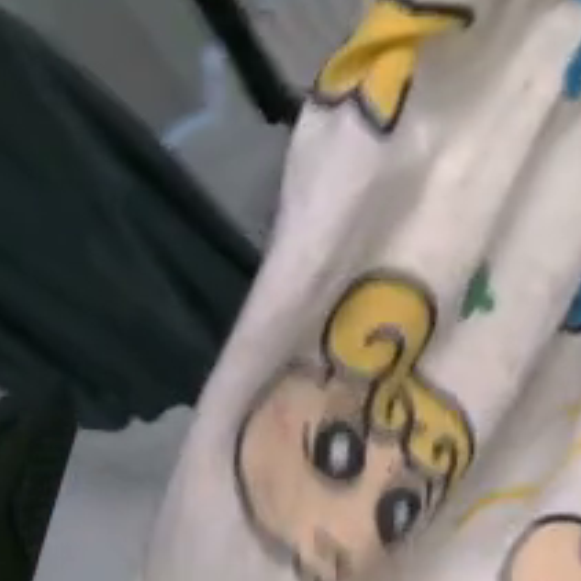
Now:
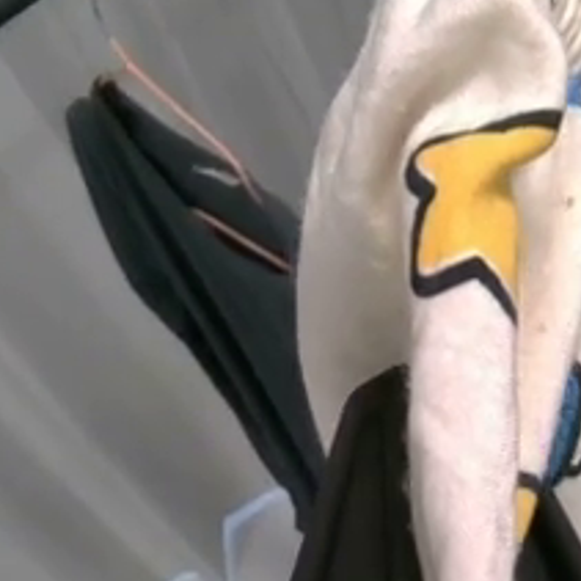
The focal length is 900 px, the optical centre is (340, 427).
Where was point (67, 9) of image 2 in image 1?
out of view
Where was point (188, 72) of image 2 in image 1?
out of view
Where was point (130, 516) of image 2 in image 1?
out of view
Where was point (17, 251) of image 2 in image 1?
out of view
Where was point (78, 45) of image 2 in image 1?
out of view
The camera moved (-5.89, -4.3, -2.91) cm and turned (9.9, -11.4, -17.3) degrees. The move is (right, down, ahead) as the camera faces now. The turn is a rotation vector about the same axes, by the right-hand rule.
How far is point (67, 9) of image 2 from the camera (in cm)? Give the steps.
In image 1: out of view, so can't triangulate
Estimated depth ~ 111.7 cm
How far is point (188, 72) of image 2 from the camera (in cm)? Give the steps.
In image 1: out of view, so can't triangulate
Estimated depth ~ 124.7 cm
